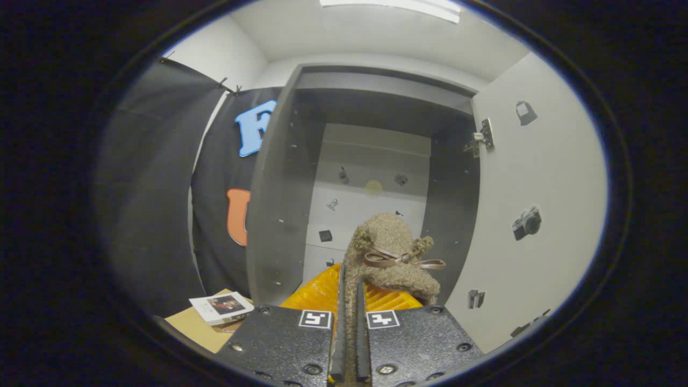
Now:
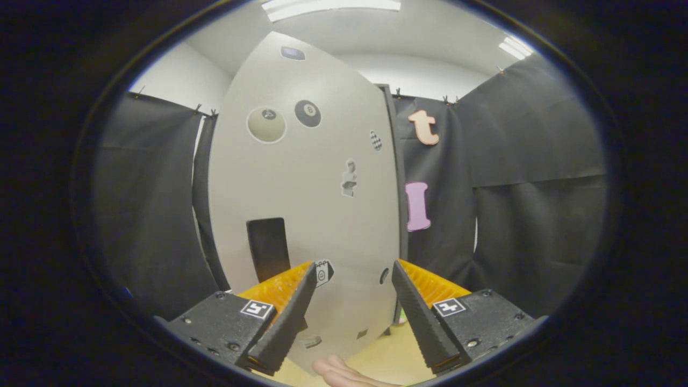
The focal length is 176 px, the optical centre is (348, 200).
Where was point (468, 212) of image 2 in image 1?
hidden
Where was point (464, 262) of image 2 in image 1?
hidden
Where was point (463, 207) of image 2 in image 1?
hidden
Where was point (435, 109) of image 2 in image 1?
hidden
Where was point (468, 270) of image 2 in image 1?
hidden
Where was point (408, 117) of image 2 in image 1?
hidden
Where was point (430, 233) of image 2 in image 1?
hidden
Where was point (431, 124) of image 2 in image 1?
hidden
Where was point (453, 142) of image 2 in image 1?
hidden
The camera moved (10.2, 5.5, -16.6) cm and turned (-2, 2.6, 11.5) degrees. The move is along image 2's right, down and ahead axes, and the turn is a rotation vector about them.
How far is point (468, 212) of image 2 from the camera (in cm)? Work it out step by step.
In image 1: hidden, so can't triangulate
Depth ≈ 96.4 cm
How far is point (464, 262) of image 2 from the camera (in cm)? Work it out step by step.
In image 1: hidden, so can't triangulate
Depth ≈ 96.8 cm
